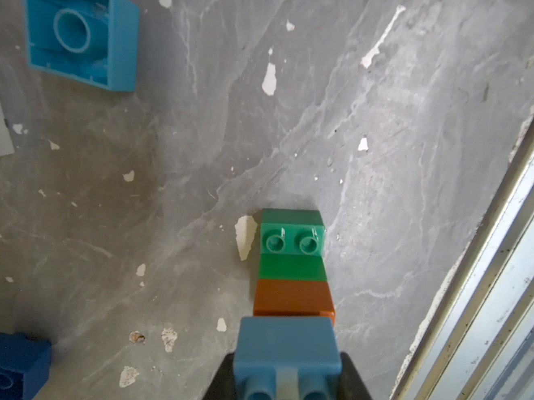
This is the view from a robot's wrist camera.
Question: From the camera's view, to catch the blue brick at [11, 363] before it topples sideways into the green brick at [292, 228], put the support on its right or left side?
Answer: right

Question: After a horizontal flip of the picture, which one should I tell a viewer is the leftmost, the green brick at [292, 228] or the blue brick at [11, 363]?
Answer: the green brick

